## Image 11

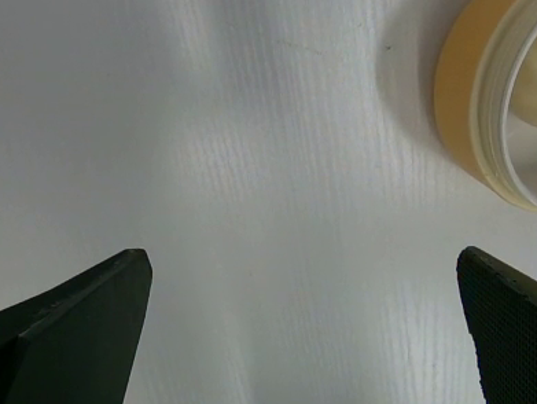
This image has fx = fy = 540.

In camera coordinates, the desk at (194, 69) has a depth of 228 millimeters.
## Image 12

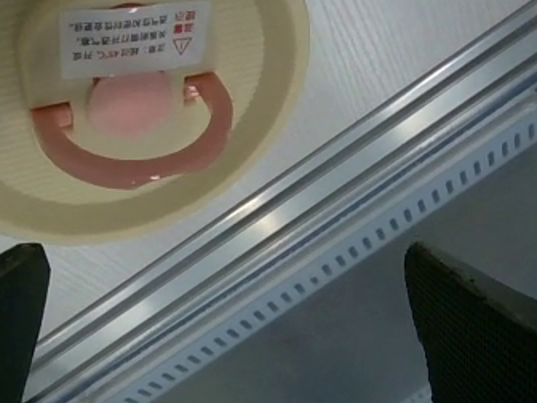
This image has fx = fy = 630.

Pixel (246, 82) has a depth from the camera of 195 millimeters.
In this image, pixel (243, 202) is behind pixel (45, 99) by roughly 183 millimeters.
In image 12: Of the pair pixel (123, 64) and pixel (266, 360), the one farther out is pixel (266, 360).
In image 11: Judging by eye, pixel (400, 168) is 270 millimeters from the camera.
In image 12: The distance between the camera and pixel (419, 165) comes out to 391 millimeters.
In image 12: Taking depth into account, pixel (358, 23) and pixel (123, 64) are 155 millimeters apart.
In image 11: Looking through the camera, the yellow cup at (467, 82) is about 222 millimeters away.
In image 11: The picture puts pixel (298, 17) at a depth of 229 millimeters.
